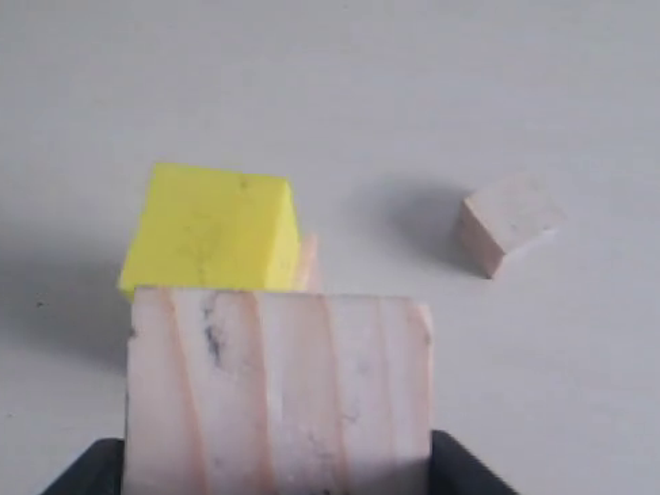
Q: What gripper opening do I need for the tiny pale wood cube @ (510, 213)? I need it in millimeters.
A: Around 54mm across.
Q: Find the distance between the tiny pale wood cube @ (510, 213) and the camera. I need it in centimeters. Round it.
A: That's 37cm.
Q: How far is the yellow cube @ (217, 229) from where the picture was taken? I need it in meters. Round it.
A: Looks like 0.27m.
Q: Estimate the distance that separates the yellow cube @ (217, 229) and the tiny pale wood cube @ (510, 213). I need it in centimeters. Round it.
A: Around 18cm.
